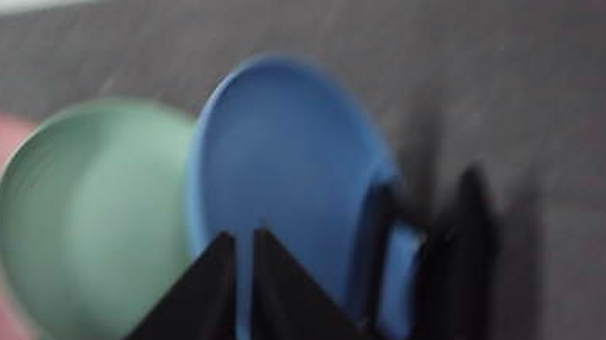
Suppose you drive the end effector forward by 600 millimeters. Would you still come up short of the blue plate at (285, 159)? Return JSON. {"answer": false}
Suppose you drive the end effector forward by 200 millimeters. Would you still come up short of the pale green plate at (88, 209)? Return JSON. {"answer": true}
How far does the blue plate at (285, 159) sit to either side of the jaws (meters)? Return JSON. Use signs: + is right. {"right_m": 0.027}
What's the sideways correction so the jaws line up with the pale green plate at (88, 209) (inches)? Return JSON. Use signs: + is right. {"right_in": -4.3}
